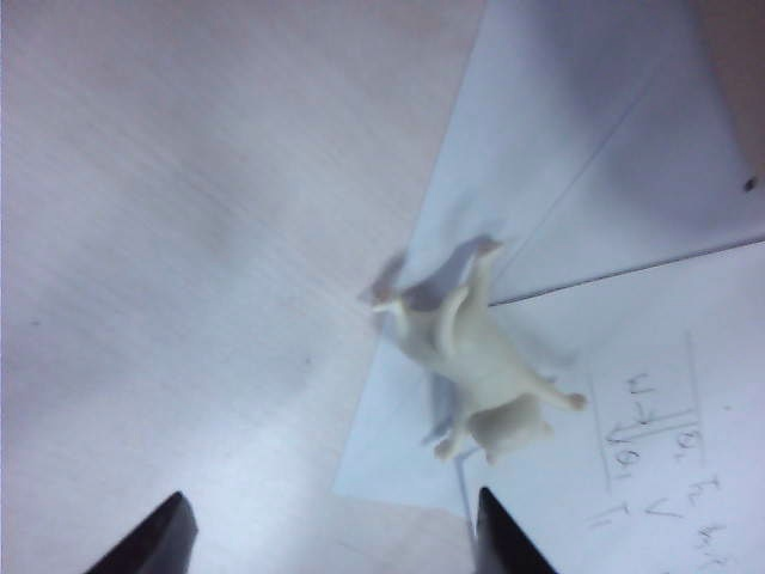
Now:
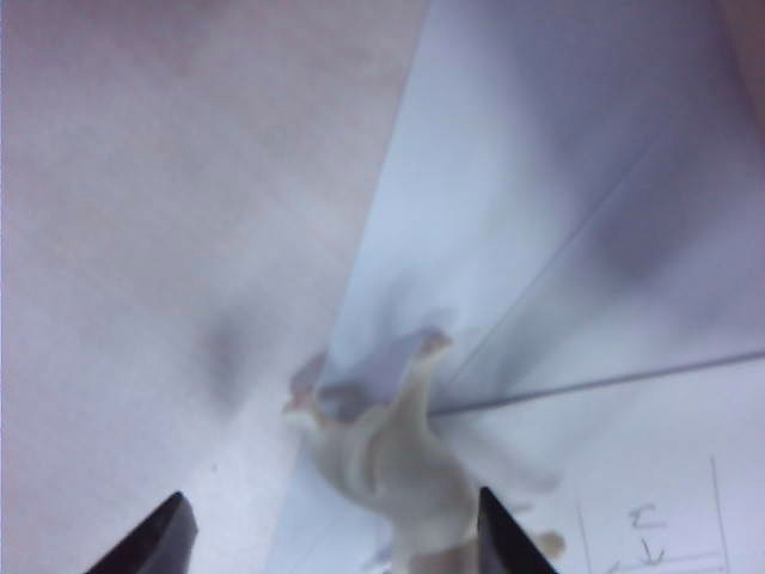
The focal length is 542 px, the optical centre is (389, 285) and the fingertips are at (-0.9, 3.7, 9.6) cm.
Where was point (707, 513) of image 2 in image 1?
[684, 380]
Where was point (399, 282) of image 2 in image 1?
[463, 198]
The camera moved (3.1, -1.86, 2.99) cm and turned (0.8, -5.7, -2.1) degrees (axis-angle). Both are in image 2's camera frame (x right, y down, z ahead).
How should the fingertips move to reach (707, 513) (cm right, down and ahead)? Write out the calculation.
Match in image 1: (684, 380)
Lens distortion: small
Corrected for the turn = (684, 380) rotated by (-0.8, 5.7, 2.1) degrees = (755, 407)
Shift in y = 407 - 513 = -106 px
Pixels from centre = 407 - 285 = 122 px
Depth = (focal length × move down - pixels from centre × move ahead) / shift = (542 × (-1.86) - 122 × 2.99) / (-106) = (-1008.12 - 364.78) / (-106) = -1372.9 / (-106) = 13.0 cm
Right of the camera = (x - centre x) × depth / focal length = (707 - 389) × 13.0 / 542 = 7.6 cm
Down from the camera = (y - centre y) × depth / focal length = (513 - 285) × 13.0 / 542 = 5.5 cm
From the fingertips = (right, down, depth) - fingertips = (7.6, 5.5, 13.0) - (-0.9, 3.7, 9.6) = (8.5, 1.8, 3.4) cm
Between the fingers? no
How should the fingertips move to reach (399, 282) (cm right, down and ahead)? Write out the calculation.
Match in image 1: (463, 198)
Lens distortion: small
Corrected for the turn = (463, 198) rotated by (-0.8, 5.7, 2.1) degrees = (522, 208)
Shift in x = 522 - 399 = 123 px
Pixels from centre = 522 - 389 = 133 px
Depth = (focal length × move right - pixels from centre × move ahead) / shift = (542 × 3.1 - 133 × 2.99) / 123 = (1680.2 - 397.67) / 123 = 1282.53 / 123 = 10.4 cm
Right of the camera = (x - centre x) × depth / focal length = (399 - 389) × 10.4 / 542 = 0.2 cm
Down from the camera = (y - centre y) × depth / focal length = (282 - 285) × 10.4 / 542 = -0.1 cm
From the fingertips = (right, down, depth) - fingertips = (0.2, -0.1, 10.4) - (-0.9, 3.7, 9.6) = (1.1, -3.8, 0.8) cm
Between the fingers? no
